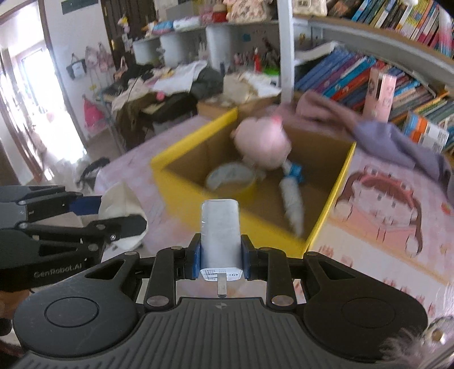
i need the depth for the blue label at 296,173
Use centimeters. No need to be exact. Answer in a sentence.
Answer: The blue label at 296,173 sits 35 centimeters from the camera.
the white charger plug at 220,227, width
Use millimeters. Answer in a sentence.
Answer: The white charger plug at 220,227 is approximately 23 millimeters in width.
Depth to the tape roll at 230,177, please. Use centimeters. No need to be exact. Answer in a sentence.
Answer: The tape roll at 230,177 has a depth from the camera of 40 centimeters.
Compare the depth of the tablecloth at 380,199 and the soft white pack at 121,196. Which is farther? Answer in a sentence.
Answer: Of the tablecloth at 380,199 and the soft white pack at 121,196, the more distant from the viewpoint is the tablecloth.
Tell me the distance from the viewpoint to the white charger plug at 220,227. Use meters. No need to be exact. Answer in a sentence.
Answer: The camera sees the white charger plug at 220,227 at a depth of 0.12 meters.
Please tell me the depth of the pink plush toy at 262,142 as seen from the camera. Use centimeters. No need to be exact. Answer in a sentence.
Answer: Seen from the camera, the pink plush toy at 262,142 lies at a depth of 31 centimeters.
